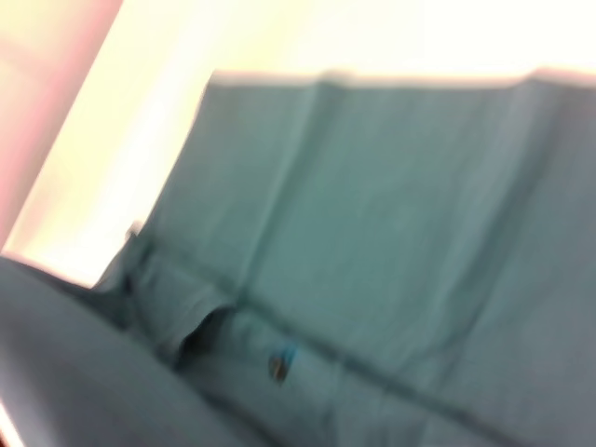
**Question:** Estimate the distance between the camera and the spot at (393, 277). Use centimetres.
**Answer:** 34.9 cm

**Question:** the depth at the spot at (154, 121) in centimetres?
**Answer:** 64.6 cm

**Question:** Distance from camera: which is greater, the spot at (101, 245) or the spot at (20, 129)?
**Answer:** The spot at (20, 129)

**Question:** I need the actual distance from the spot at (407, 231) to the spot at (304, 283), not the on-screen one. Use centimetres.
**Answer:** 8.6 cm

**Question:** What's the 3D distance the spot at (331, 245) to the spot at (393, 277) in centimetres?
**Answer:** 6.0 cm

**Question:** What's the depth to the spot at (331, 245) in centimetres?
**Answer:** 39.3 cm

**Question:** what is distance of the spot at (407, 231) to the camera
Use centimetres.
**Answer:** 35.3 cm

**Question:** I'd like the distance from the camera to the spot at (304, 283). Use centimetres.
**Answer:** 39.6 cm

